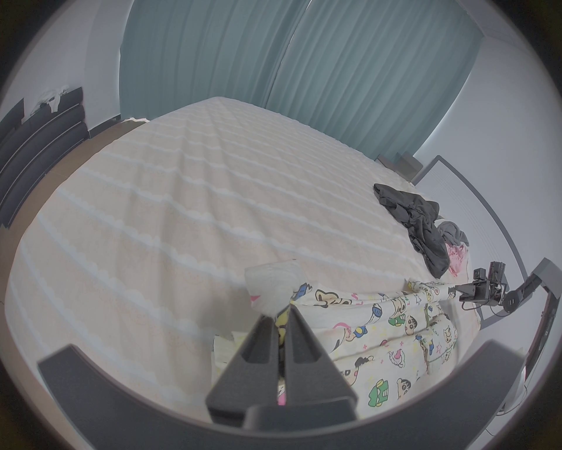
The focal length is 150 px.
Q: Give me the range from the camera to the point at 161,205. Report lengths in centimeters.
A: 21.2 cm
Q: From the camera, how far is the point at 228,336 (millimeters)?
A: 145 mm
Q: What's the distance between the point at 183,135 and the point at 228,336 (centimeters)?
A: 50.9 cm
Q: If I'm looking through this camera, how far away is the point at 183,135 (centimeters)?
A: 36.7 cm
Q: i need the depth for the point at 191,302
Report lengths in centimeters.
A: 15.3 cm
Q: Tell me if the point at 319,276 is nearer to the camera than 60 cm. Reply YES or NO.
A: YES
